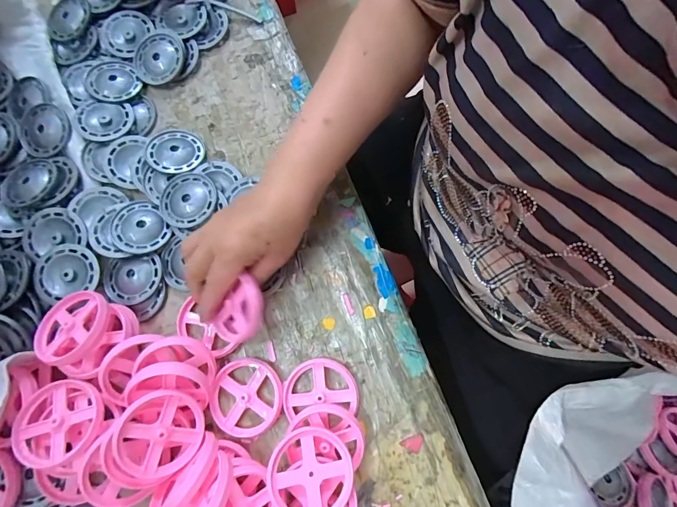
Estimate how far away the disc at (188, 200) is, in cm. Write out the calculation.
Opposite edges: (159, 200), (217, 200)
True size ≈ 5.7 cm
Apparent size = 217 - 159 = 58 px
Focal length ≈ 370 px
Depth = focal length * true size / apparent size = 370 * 5.7 / 58 = 36.4 cm
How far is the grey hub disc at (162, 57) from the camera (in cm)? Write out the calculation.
Opposite edges: (160, 29), (159, 85)
True size ≈ 6.2 cm
Apparent size = sqrt((160 - 159)^2 + (85 - 29)^2) = 56 px
Depth = focal length * true size / apparent size = 370 * 6.2 / 56 = 41.0 cm
